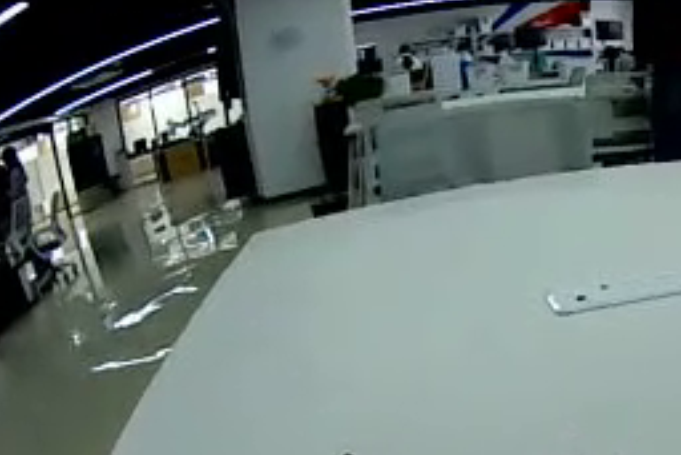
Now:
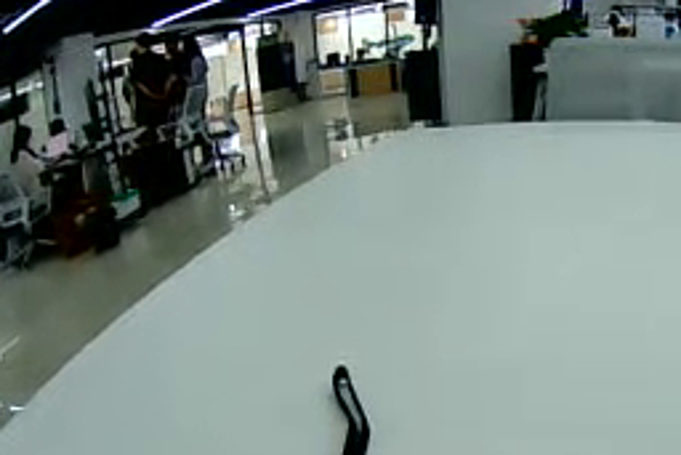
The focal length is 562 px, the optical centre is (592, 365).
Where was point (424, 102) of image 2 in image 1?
[238, 179]
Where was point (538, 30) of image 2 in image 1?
[342, 90]
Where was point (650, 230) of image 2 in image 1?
[508, 301]
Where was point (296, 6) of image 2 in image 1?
[101, 96]
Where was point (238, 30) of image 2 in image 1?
[47, 130]
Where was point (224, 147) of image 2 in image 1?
[54, 258]
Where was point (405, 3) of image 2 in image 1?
[204, 77]
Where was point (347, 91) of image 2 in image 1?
[157, 177]
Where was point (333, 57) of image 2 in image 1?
[140, 143]
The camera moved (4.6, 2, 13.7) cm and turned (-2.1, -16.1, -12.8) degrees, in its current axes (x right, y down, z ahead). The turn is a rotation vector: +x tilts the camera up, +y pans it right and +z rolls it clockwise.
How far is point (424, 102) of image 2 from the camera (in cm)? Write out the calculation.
Same point in image 1: (238, 179)
Lens distortion: too large to triangulate
Estimated depth ≈ 484.1 cm
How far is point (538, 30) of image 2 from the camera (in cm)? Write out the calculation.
Same point in image 1: (342, 90)
Lens distortion: too large to triangulate
Estimated depth ≈ 310.2 cm
